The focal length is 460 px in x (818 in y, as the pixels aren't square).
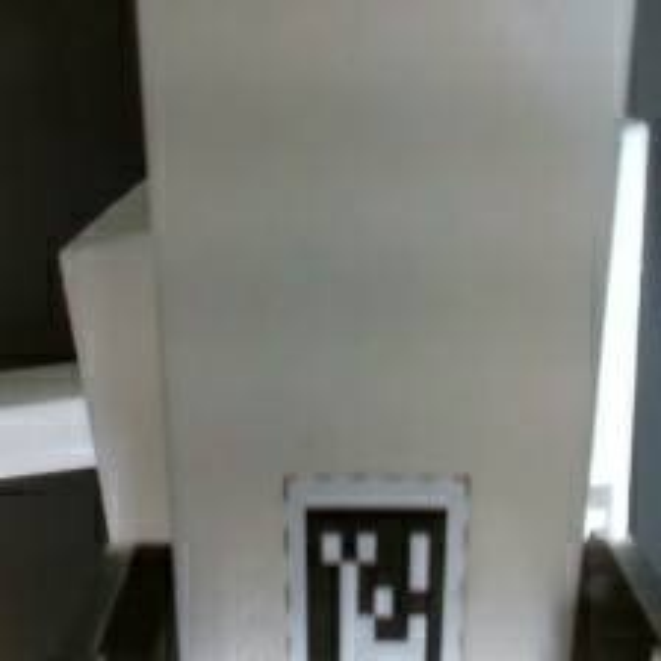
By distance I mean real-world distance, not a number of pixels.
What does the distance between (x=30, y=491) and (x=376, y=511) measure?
25.0cm

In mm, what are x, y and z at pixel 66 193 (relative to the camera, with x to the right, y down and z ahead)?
(-130, -36, 227)

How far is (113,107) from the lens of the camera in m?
0.22

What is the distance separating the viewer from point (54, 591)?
0.27m

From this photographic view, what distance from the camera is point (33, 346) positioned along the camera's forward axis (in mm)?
240

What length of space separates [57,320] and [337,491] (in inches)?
8.56

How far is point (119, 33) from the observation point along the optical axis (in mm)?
215

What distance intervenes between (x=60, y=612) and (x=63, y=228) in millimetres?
127

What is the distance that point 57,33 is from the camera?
214 mm

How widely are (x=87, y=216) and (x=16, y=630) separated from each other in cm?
14.9

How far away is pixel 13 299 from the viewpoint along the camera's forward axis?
0.23 meters

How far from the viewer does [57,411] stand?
0.23 m

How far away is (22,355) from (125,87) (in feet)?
0.32

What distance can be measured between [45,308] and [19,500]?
0.215ft

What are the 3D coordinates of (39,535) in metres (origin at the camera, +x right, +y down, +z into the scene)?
(-0.163, 0.065, 0.258)

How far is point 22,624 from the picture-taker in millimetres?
268

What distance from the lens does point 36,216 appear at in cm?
22.8

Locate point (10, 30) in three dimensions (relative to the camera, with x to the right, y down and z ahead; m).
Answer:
(-0.149, -0.076, 0.213)
